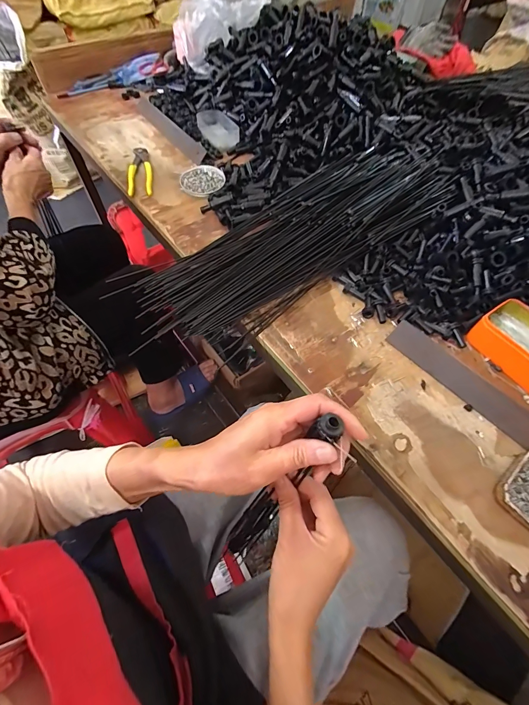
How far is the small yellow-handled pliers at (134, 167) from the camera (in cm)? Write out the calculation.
Edge pixels: (145, 148), (146, 195)
True size across the view ≈ 9.9 cm
Size in the image = sqrt((146 - 145)^2 + (195 - 148)^2) = 47 px
Focal length ≈ 330 px
Depth = focal length * true size / size in the image = 330 * 9.9 / 47 = 69.5 cm
